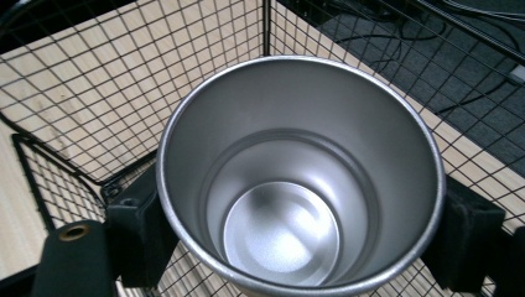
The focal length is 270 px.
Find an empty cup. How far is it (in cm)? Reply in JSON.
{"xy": [297, 186], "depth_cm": 12.3}
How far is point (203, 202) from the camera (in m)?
0.093
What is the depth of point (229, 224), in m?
0.111
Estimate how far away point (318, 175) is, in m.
0.116
